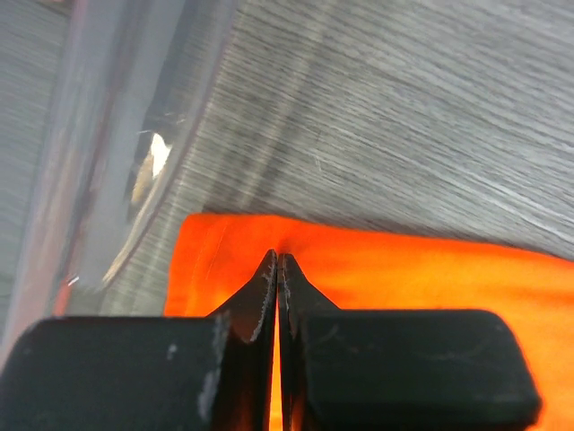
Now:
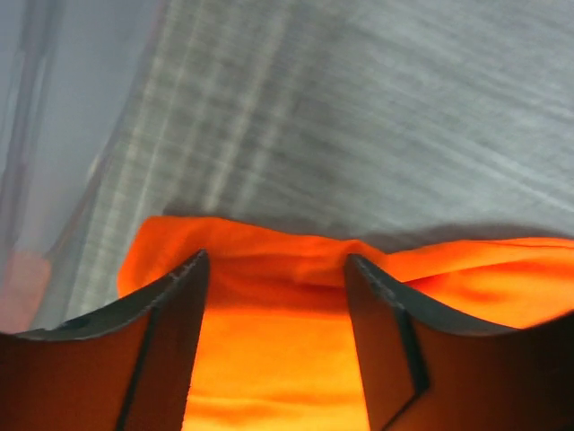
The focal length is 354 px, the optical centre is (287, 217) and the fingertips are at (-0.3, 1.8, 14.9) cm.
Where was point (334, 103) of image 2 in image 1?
[351, 138]
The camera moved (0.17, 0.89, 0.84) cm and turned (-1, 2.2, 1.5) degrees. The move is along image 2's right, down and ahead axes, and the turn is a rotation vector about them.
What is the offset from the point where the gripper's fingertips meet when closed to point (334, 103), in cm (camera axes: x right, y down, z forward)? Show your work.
In image 1: (351, 138)
Lens distortion: small
Corrected for the turn = (351, 138) rotated by (1, -2.2, -1.5) degrees = (335, 131)
Parallax in y = 131 - 103 = 28 px
Pixels from centre = 131 - 217 = -86 px
Depth = (focal length * move down - pixels from centre * move ahead) / parallax = (354 * 0.89 - (-86) * 0.84) / 28 = (315.06 - (-72.24)) / 28 = 387.3 / 28 = 13.8 cm
Right of the camera = (x - centre x) * depth / focal length = (334 - 287) * 13.8 / 354 = 1.8 cm
Down from the camera = (y - centre y) * depth / focal length = (103 - 217) * 13.8 / 354 = -4.4 cm
From the fingertips = (right, down, depth) - fingertips = (1.8, -4.4, 13.8) - (-0.3, 1.8, 14.9) = (2.1, -6.2, -1.1) cm
Is that point where the fingertips would close? no
